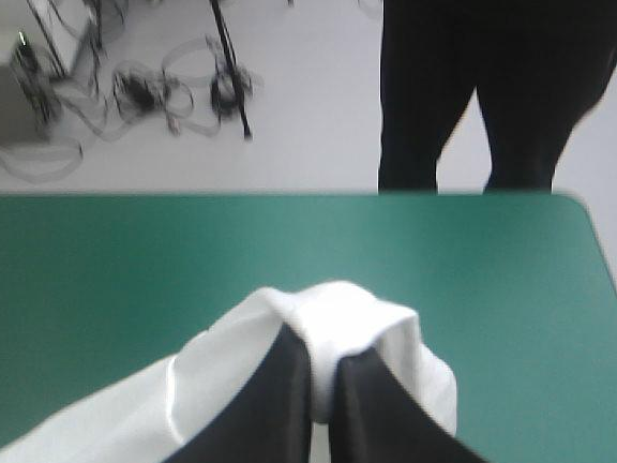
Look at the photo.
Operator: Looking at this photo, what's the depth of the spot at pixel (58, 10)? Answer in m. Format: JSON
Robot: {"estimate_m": 2.15}
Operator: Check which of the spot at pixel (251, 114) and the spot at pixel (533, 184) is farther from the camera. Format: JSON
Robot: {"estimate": "spot at pixel (251, 114)"}
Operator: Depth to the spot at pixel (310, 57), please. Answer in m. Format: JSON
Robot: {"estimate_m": 2.34}
